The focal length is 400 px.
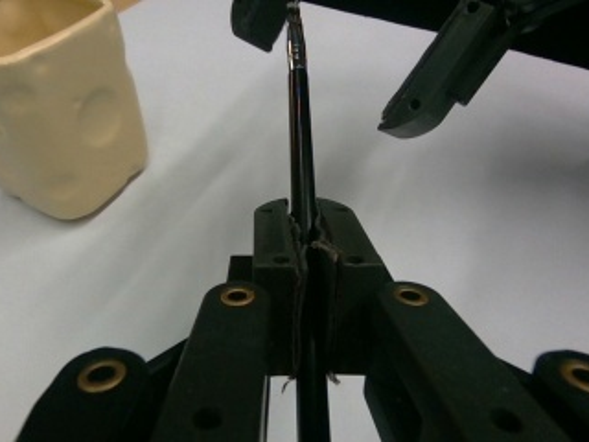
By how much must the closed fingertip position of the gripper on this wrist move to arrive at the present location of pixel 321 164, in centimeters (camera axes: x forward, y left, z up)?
(18.7, -1.9, 4.9)

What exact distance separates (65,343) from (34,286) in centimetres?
4.4

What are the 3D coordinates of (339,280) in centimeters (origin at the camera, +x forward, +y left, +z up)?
(8.0, -0.9, -1.2)

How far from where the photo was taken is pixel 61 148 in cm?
20.1

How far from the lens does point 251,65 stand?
38.5 centimetres

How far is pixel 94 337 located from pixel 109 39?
15.6cm

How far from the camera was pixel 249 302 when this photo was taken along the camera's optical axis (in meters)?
0.07

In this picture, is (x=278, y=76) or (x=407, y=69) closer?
(x=278, y=76)

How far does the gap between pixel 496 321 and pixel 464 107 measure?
212 millimetres

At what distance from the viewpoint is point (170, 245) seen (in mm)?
241

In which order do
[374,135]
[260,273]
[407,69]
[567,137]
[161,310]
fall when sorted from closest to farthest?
[260,273] < [161,310] < [374,135] < [567,137] < [407,69]

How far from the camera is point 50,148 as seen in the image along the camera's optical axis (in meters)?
0.20

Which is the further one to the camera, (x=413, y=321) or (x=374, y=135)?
(x=374, y=135)

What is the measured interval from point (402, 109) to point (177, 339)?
15.7 centimetres

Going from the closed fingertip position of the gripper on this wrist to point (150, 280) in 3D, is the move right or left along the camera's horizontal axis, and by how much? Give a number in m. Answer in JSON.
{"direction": "left", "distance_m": 0.084}

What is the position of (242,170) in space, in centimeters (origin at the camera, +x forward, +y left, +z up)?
(28.9, 3.9, 3.7)

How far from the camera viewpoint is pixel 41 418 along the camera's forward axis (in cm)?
4.8

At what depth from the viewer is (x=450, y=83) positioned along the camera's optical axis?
0.378 ft

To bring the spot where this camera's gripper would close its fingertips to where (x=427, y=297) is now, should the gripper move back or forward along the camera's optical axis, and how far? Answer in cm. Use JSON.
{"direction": "back", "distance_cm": 3.9}

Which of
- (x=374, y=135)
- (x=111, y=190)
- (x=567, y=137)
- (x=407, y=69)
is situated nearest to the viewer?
(x=111, y=190)

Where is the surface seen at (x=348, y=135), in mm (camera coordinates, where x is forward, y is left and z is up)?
(326, -43, 69)

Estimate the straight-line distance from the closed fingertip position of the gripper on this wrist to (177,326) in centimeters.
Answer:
12.3

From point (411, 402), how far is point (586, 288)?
0.24m

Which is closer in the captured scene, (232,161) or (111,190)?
(111,190)

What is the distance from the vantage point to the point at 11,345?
0.630 feet

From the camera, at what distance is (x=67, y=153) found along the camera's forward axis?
0.20m
